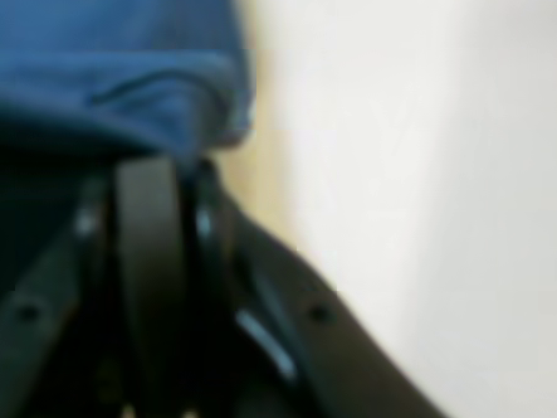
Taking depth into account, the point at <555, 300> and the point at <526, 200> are 3.9 cm apart.
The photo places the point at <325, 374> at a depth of 7.2 cm.
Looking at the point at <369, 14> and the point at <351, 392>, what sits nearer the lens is the point at <351, 392>.
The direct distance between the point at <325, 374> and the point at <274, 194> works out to 18.5 cm.
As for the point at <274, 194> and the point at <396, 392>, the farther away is the point at <274, 194>.
